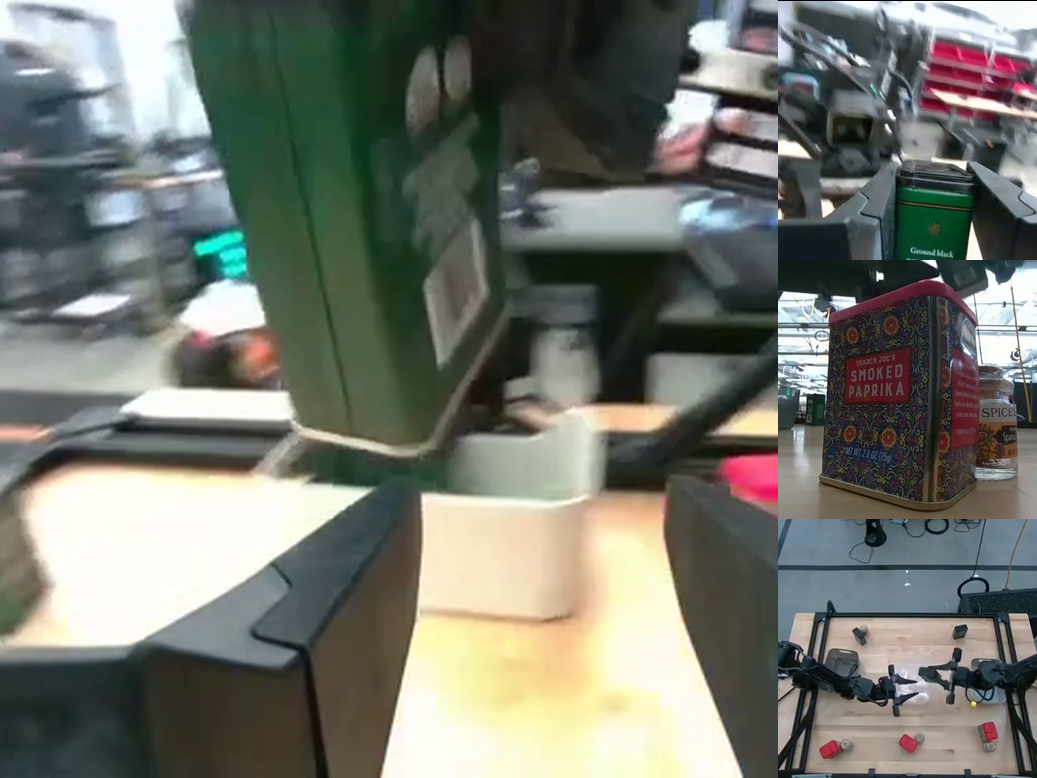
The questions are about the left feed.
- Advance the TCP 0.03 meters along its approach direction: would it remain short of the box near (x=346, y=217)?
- Nope
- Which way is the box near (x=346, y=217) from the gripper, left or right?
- Left
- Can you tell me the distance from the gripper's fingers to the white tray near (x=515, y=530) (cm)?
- 26.9 centimeters
